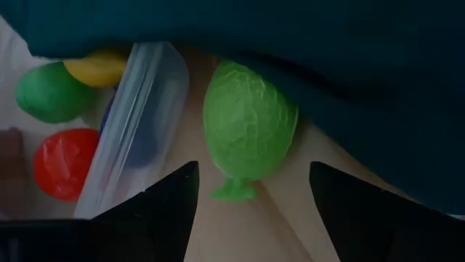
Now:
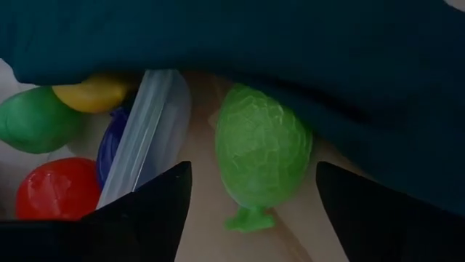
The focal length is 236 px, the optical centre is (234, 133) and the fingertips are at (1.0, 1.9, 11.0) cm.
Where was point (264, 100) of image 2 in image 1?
[247, 75]
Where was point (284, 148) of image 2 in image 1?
[263, 121]
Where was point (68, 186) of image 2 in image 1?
[77, 153]
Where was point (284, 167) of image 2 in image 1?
[263, 140]
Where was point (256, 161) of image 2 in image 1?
[236, 134]
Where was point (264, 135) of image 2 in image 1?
[244, 108]
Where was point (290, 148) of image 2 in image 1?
[270, 121]
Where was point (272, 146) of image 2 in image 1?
[251, 119]
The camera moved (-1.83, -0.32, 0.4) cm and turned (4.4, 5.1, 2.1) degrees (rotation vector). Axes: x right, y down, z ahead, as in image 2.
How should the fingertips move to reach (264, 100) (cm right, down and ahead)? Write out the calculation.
In image 1: (247, 75)
Lens distortion: small
Corrected for the turn = (247, 75) rotated by (-4.4, -5.1, -2.1) degrees = (224, 94)
Shift in x = 224 - 264 = -40 px
Pixels from centre = 224 - 234 = -10 px
Depth = (focal length × move right - pixels from centre × move ahead) / shift = (236 × (-1.83) - (-10) × 0.4) / (-40) = (-431.88 - (-4)) / (-40) = -427.88 / (-40) = 10.7 cm
Right of the camera = (x - centre x) × depth / focal length = (264 - 234) × 10.7 / 236 = 1.4 cm
Down from the camera = (y - centre y) × depth / focal length = (100 - 133) × 10.7 / 236 = -1.5 cm
From the fingertips = (right, down, depth) - fingertips = (1.4, -1.5, 10.7) - (1.0, 1.9, 11.0) = (0.4, -3.4, -0.3) cm
Between the fingers? no
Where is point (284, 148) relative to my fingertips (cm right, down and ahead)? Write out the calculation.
In image 1: (263, 121)
Lens distortion: small
Corrected for the turn = (263, 121) rotated by (-4.4, -5.1, -2.1) degrees = (242, 139)
Shift in x = 242 - 284 = -42 px
Pixels from centre = 242 - 234 = 8 px
Depth = (focal length × move right - pixels from centre × move ahead) / shift = (236 × (-1.83) - 8 × 0.4) / (-42) = (-431.88 - 3.2) / (-42) = -435.08 / (-42) = 10.4 cm
Right of the camera = (x - centre x) × depth / focal length = (284 - 234) × 10.4 / 236 = 2.2 cm
Down from the camera = (y - centre y) × depth / focal length = (148 - 133) × 10.4 / 236 = 0.7 cm
From the fingertips = (right, down, depth) - fingertips = (2.2, 0.7, 10.4) - (1.0, 1.9, 11.0) = (1.2, -1.2, -0.6) cm
Between the fingers? maybe
